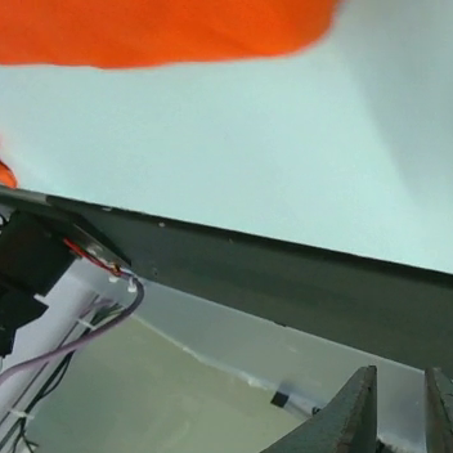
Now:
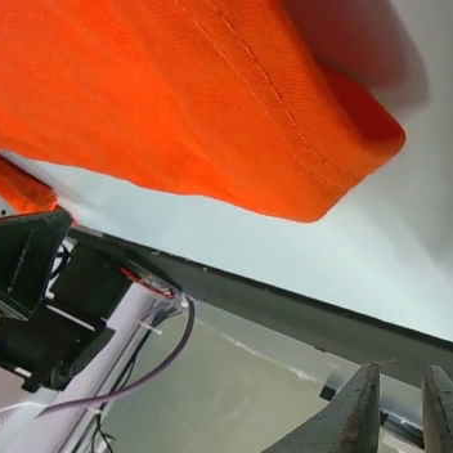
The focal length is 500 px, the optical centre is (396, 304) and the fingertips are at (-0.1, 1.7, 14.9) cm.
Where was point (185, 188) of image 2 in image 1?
[160, 51]
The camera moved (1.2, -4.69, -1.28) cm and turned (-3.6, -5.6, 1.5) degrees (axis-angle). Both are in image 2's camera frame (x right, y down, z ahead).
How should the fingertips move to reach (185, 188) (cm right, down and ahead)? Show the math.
Same point in image 1: (160, 51)
Lens distortion: small
With the camera's turn undone = (160, 51) rotated by (3.6, 5.6, -1.5) degrees = (204, 27)
Disparity in y = 27 - 188 = -161 px
Pixels from centre = 27 - 304 = -277 px
Depth = (focal length * move down - pixels from centre * move ahead) / disparity = (500 * (-4.69) - (-277) * (-1.28)) / (-161) = (-2345 - 354.56) / (-161) = -2699.56 / (-161) = 16.8 cm
Right of the camera = (x - centre x) * depth / focal length = (185 - 396) * 16.8 / 500 = -7.1 cm
Down from the camera = (y - centre y) * depth / focal length = (188 - 304) * 16.8 / 500 = -3.9 cm
Offset = (right, down, depth) - fingertips = (-7.1, -3.9, 16.8) - (-0.1, 1.7, 14.9) = (-7.0, -5.6, 1.9) cm
Is that point where the fingertips would close? no
